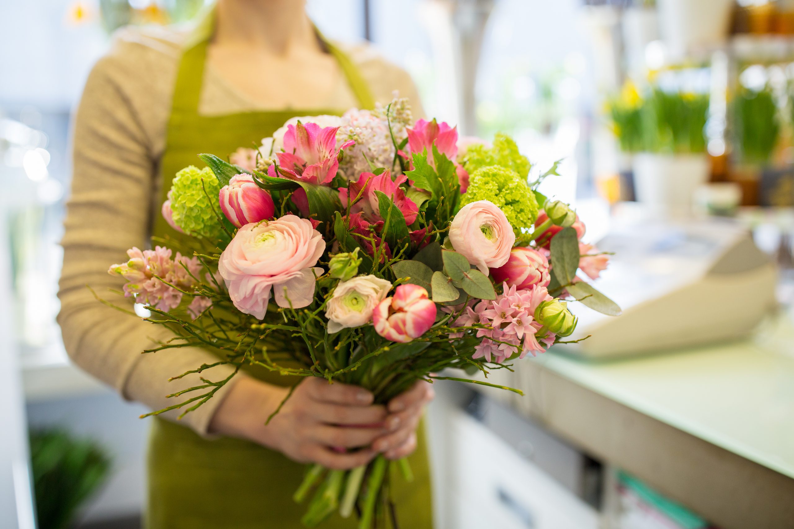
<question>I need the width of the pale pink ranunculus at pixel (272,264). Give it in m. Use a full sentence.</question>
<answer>The physical width of the pale pink ranunculus at pixel (272,264) comes out to 0.090 m.</answer>
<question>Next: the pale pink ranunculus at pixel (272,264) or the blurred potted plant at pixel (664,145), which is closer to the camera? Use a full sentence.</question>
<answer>Of the blurred potted plant at pixel (664,145) and the pale pink ranunculus at pixel (272,264), the one nearer the lens is the pale pink ranunculus.</answer>
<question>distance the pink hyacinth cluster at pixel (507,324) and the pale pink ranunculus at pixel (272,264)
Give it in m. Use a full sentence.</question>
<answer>Between the pink hyacinth cluster at pixel (507,324) and the pale pink ranunculus at pixel (272,264), the distance is 0.207 m.</answer>
